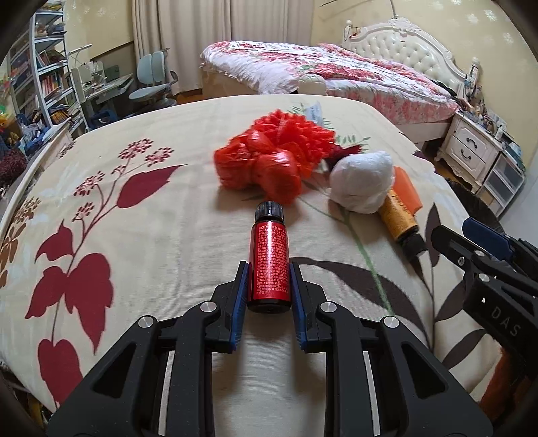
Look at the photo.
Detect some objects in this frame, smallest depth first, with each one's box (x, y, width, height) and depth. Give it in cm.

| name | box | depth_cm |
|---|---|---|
| white plastic bag | [330, 151, 65, 63] | 13.5 |
| red plastic bag | [214, 109, 121, 95] | 15.5 |
| bed | [201, 18, 264, 129] | 131.9 |
| blue office chair | [129, 51, 49, 60] | 158.2 |

